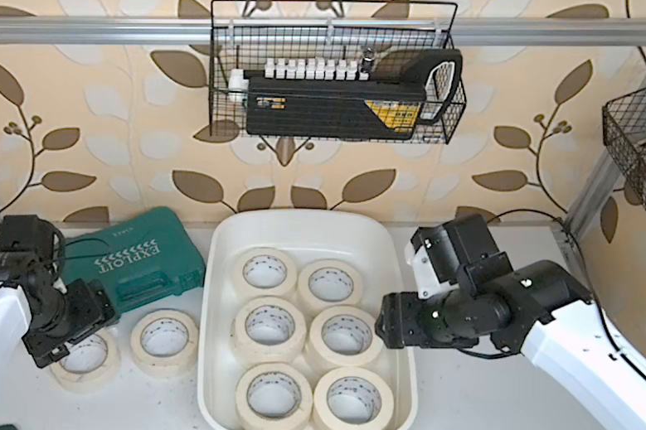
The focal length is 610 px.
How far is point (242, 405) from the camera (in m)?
0.901
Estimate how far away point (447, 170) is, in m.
1.168
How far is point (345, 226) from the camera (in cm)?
112.6
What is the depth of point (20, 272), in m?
0.599
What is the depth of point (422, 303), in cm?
72.3
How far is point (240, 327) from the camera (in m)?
0.992
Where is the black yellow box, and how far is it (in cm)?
(401, 91), 85.2 cm
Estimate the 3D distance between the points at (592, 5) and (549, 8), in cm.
6.6
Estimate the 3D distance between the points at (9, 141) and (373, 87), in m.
0.666
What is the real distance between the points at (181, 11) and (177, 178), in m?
0.328
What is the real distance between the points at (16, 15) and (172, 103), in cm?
27.2
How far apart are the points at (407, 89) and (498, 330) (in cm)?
41.9
